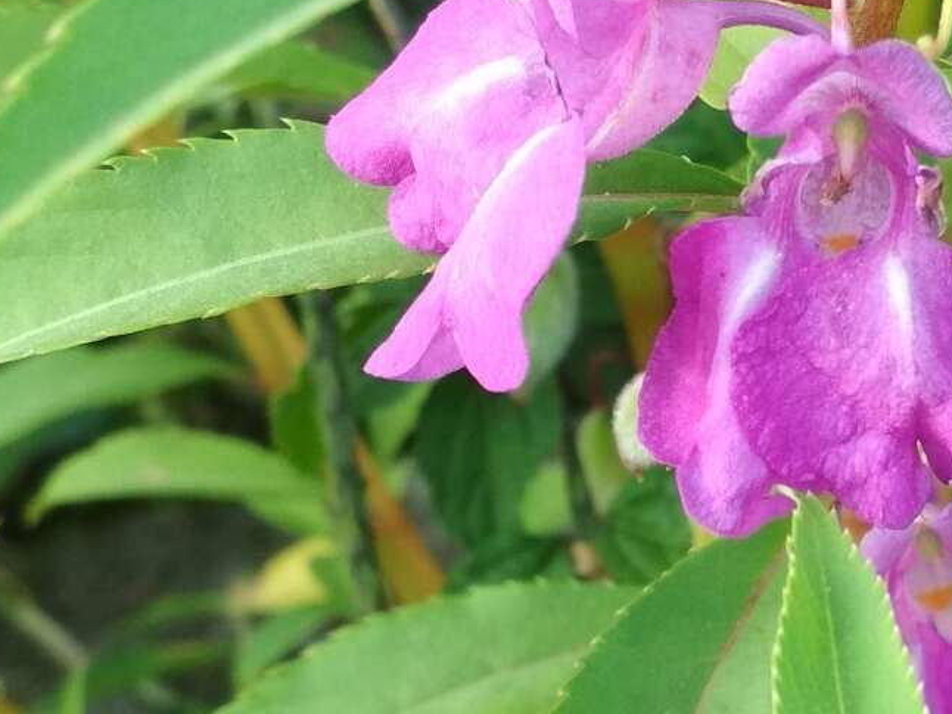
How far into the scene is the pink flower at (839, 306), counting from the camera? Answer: About 21.4 cm
